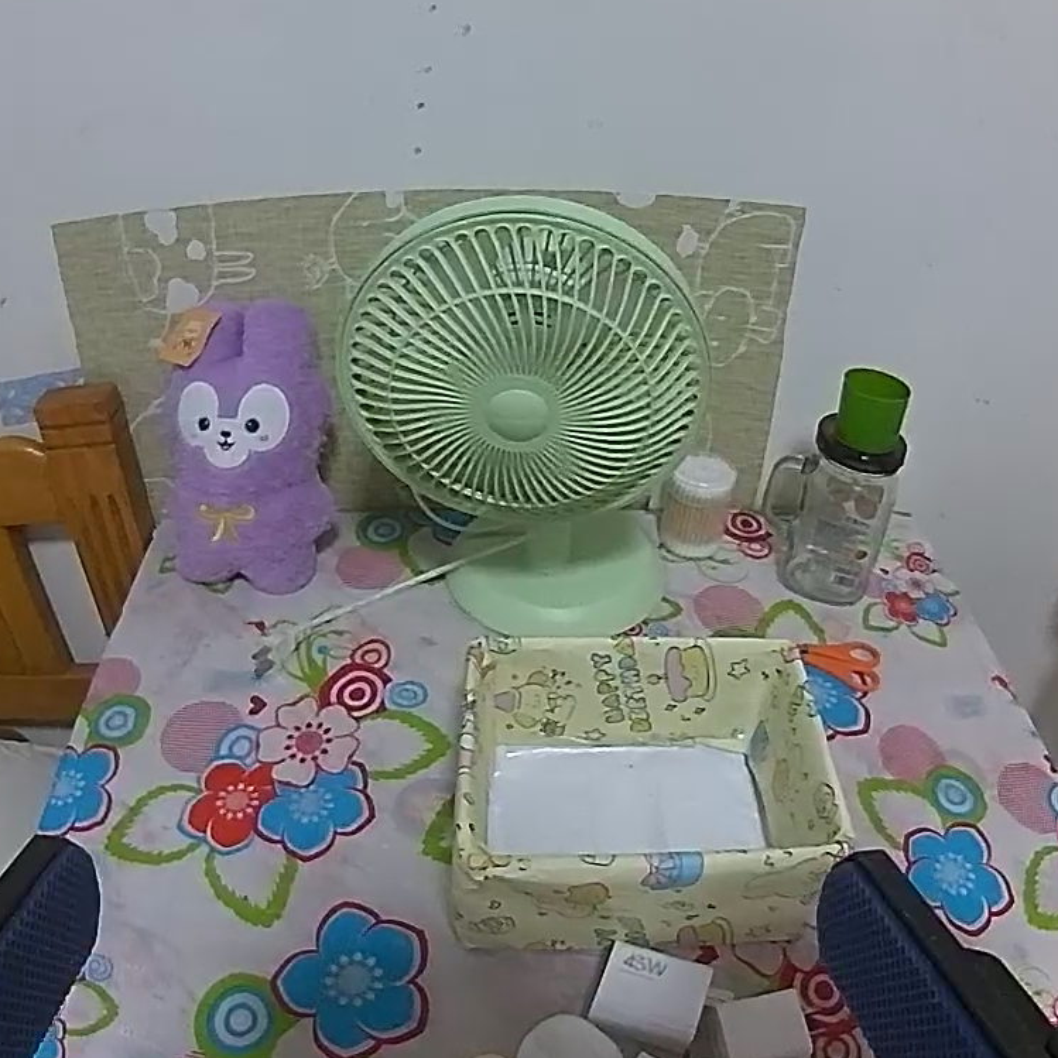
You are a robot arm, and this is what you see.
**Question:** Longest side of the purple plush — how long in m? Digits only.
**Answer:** 0.22

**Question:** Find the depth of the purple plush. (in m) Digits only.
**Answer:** 0.62

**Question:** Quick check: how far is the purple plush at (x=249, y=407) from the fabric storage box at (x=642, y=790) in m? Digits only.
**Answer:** 0.39

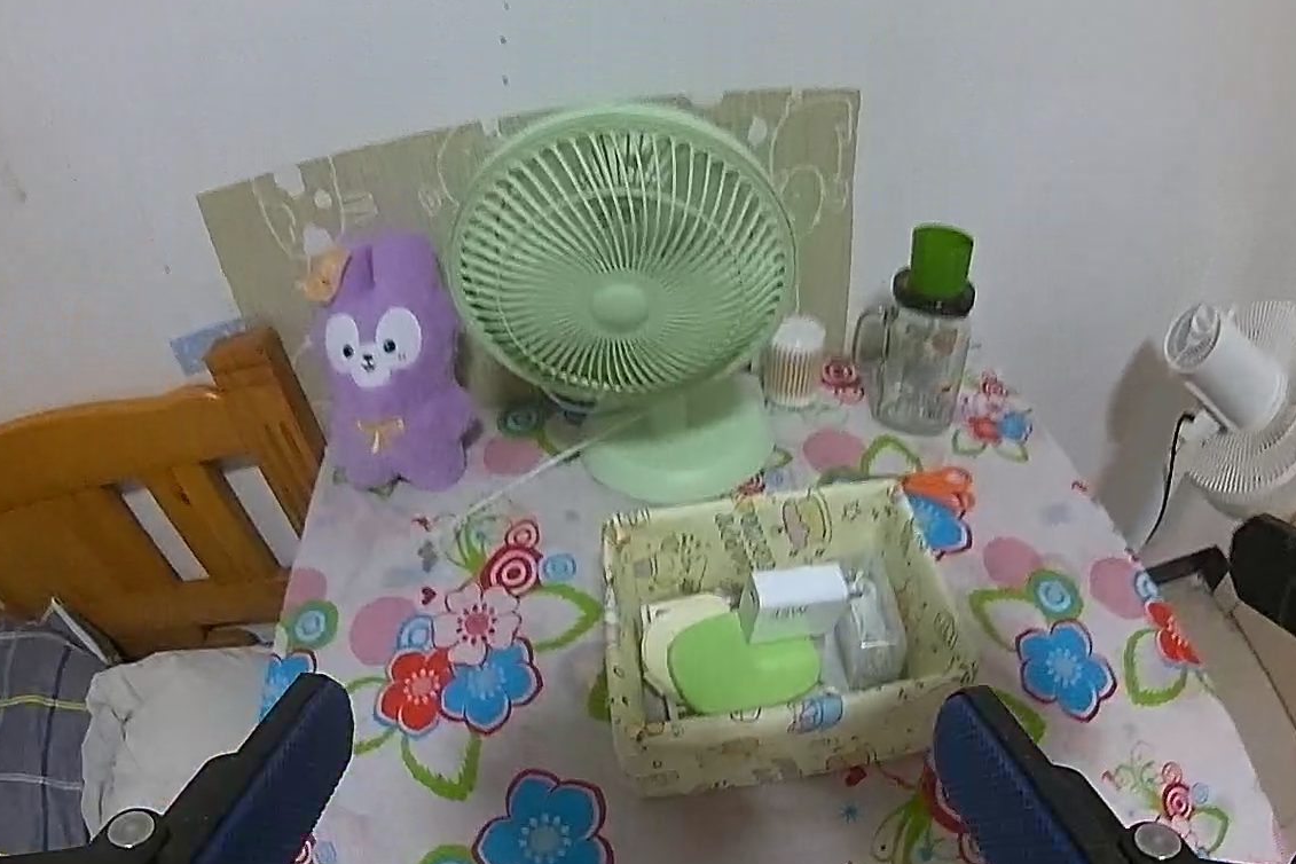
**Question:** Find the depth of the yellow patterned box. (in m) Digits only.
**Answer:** 0.46

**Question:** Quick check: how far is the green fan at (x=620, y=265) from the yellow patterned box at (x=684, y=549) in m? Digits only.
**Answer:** 0.19

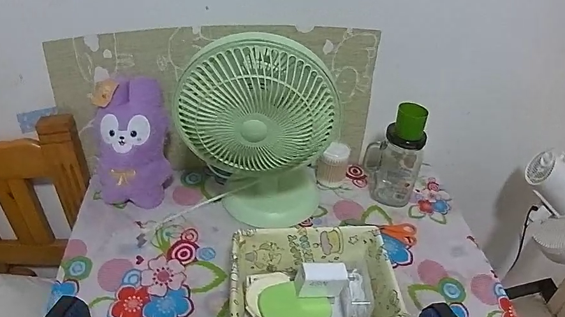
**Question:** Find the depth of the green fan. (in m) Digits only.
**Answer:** 0.46

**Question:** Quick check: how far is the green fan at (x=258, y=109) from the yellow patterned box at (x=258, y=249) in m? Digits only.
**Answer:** 0.19

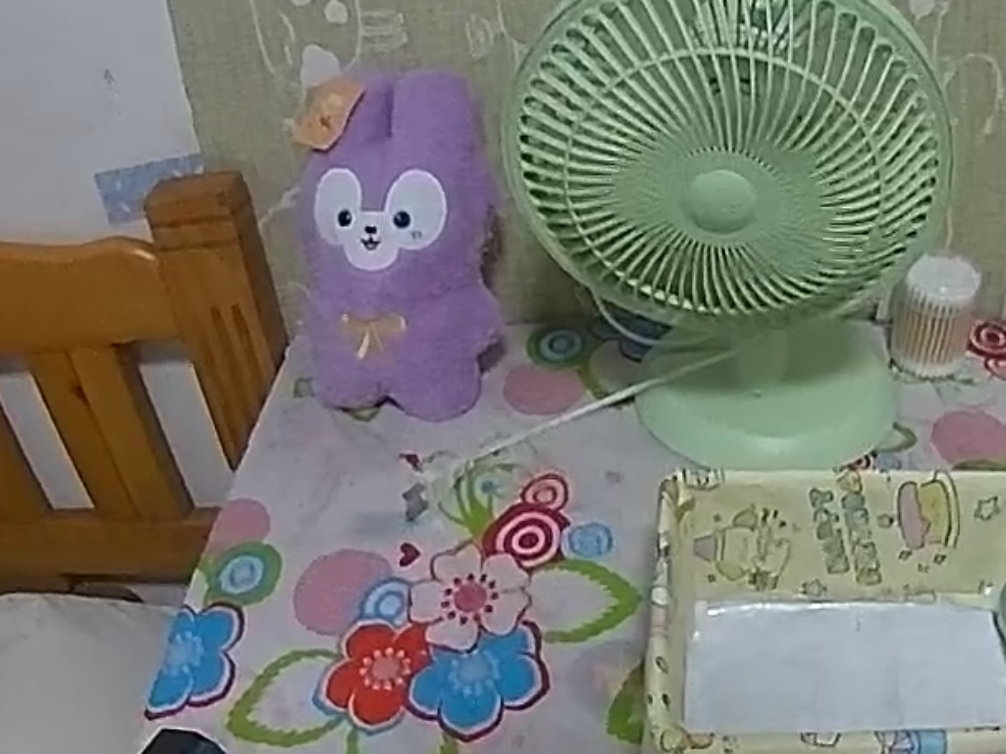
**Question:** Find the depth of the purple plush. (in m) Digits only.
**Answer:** 0.61

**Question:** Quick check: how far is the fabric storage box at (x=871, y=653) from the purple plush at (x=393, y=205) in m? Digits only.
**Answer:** 0.39

